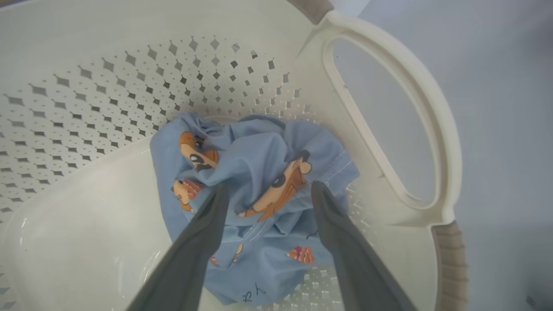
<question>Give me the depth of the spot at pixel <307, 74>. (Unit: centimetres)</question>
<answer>10.4 cm</answer>
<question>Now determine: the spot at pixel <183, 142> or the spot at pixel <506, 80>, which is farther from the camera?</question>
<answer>The spot at pixel <506, 80></answer>
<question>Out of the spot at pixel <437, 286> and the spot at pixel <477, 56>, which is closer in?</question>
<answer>The spot at pixel <437, 286></answer>
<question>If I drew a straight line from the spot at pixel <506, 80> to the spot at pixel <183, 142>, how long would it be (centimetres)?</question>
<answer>53.7 cm</answer>
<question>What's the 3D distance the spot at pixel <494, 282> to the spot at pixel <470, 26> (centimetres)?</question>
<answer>41.6 cm</answer>
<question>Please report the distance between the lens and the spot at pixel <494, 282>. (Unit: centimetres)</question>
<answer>25.8 cm</answer>
